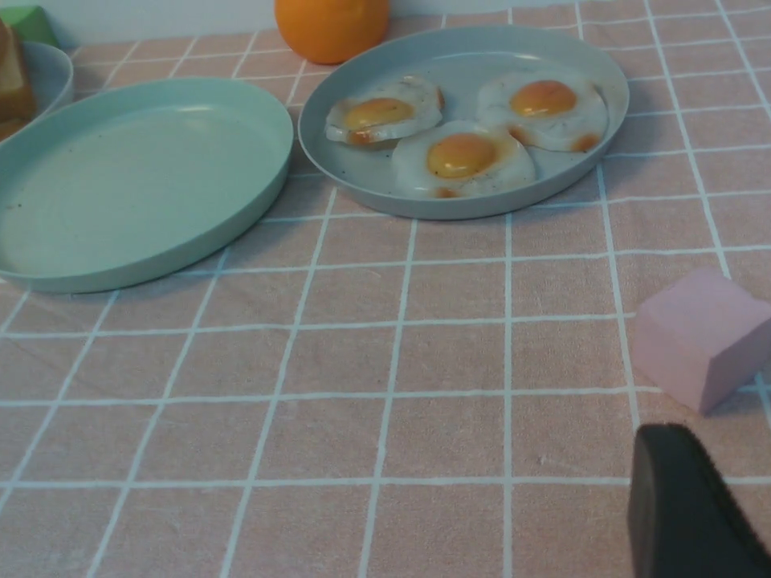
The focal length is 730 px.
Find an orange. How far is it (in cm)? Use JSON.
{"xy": [331, 29], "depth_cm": 48.8}
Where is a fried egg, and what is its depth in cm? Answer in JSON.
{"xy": [545, 103], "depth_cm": 42.7}
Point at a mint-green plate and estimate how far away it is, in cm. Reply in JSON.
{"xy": [120, 189], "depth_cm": 42.3}
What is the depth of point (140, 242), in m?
0.39
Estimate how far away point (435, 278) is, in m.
0.34
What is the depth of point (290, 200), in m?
0.40
